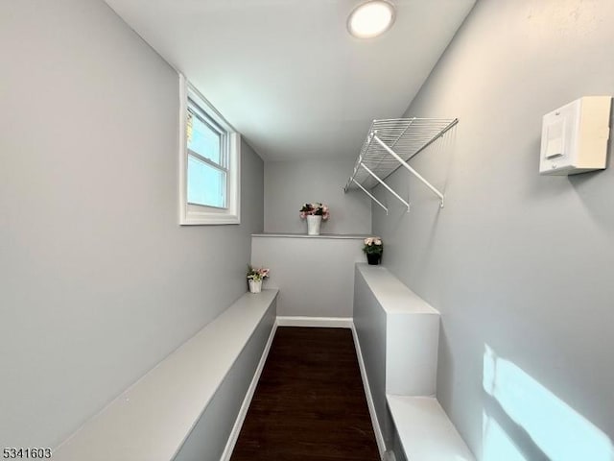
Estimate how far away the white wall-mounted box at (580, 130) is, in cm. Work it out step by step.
Edges: (578, 98), (578, 173)
Physical size ≈ 15.5 cm
Size in the image = 173 - 98 = 75 px
Focal length ≈ 250 px
Distance = focal length · physical size / size in the image = 250 · 15.5 / 75 = 51.7 cm
